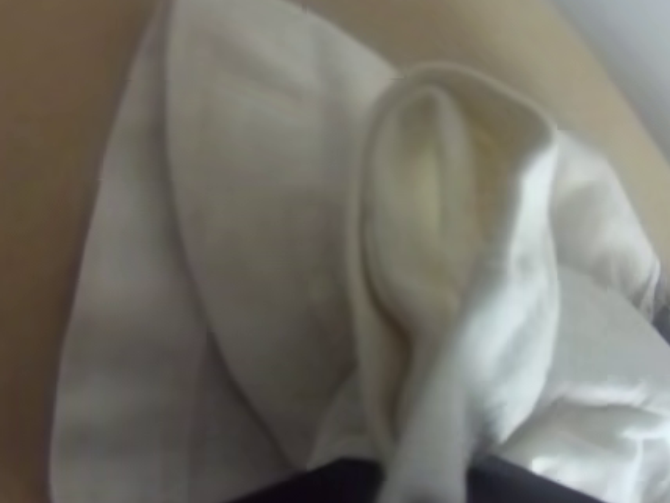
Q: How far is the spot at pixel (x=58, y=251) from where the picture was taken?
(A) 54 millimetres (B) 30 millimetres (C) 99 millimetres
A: C
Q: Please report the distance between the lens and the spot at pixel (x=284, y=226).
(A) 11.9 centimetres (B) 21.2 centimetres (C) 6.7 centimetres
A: A
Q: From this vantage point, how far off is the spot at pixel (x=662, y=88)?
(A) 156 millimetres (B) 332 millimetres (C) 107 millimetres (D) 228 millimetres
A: B
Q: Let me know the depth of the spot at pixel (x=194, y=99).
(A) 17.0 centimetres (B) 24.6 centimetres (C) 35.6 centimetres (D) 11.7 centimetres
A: D
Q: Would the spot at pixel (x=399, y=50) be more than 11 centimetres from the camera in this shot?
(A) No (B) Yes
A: B
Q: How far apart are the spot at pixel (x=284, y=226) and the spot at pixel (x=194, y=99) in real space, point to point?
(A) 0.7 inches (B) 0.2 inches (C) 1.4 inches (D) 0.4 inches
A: C
